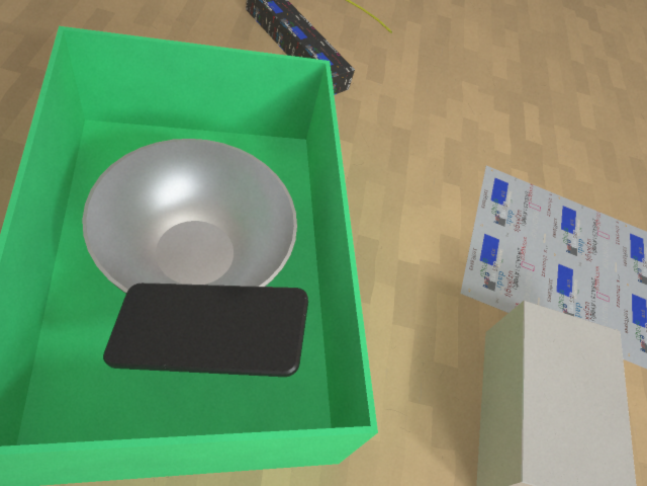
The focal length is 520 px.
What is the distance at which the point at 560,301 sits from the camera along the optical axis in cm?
60.0

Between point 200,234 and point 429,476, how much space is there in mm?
320

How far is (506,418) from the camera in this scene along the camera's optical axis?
1.481ft

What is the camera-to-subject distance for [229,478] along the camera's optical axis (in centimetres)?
43.4

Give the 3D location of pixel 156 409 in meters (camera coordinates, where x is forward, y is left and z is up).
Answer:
(0.448, 0.142, -0.141)

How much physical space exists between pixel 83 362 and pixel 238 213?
0.662 ft

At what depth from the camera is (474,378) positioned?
526 mm

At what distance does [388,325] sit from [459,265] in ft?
0.402

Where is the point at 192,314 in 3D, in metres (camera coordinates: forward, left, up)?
(0.399, 0.099, -0.054)

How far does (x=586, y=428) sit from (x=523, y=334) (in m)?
0.092

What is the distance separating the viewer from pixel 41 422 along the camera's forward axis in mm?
426

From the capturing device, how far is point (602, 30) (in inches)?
37.50

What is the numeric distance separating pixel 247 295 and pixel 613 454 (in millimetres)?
330

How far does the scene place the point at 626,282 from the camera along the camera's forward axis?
0.636 metres

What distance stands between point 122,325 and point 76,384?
92 millimetres

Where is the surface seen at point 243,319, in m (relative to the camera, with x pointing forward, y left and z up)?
(0.392, 0.060, -0.057)

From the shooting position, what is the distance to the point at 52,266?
490 mm

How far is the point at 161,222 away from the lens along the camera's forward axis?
53.7 centimetres
